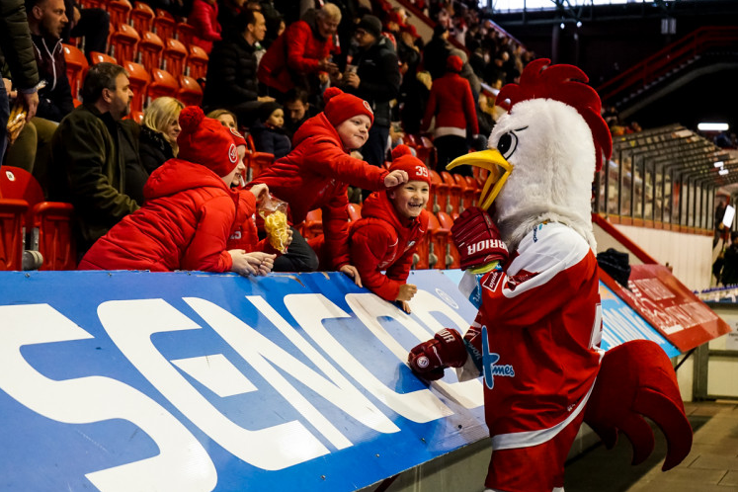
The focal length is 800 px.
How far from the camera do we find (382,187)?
357cm

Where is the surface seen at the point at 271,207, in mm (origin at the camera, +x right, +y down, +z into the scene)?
(-440, -171, 3582)

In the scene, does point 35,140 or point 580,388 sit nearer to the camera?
point 580,388

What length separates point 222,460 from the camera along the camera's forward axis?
1811 millimetres

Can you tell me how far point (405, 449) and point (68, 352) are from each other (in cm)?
106

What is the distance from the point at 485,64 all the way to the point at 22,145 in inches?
464

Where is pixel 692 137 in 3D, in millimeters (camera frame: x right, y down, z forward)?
(5756, -1928, 14176)

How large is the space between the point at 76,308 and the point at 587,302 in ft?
5.15

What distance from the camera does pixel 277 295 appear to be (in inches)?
108

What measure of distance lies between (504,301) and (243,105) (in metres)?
4.78

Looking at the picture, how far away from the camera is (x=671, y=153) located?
14645 mm

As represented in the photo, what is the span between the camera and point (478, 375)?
307 cm

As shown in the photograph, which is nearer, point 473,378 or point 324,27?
point 473,378

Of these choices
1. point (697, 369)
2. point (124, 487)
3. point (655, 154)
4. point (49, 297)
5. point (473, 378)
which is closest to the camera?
point (124, 487)

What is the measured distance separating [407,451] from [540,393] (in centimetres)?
46

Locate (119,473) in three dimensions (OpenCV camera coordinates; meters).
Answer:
(-0.50, 0.46, 1.59)

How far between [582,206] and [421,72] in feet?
27.1

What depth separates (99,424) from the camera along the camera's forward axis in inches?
66.6

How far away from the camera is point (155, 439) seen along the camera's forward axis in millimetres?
1744

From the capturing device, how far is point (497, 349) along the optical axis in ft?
8.51

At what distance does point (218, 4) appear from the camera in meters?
9.03

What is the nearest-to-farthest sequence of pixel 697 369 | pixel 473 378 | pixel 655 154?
1. pixel 473 378
2. pixel 697 369
3. pixel 655 154

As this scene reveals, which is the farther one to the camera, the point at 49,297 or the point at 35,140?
the point at 35,140
